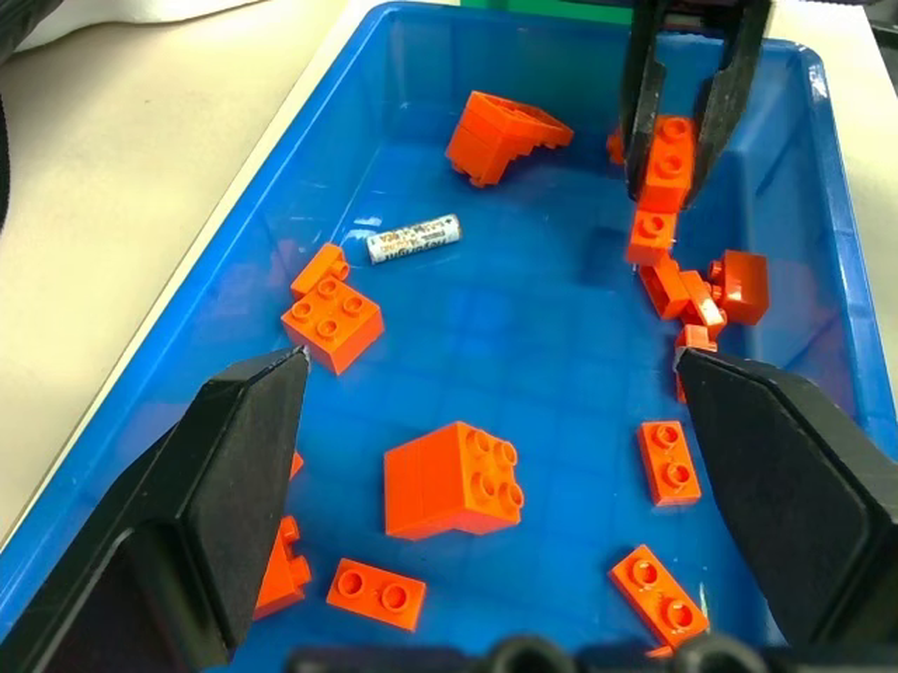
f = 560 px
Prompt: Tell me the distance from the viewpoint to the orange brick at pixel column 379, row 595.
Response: 17.6 cm

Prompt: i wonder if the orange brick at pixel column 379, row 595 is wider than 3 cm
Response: No

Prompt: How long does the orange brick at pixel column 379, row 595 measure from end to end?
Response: 2.9 cm

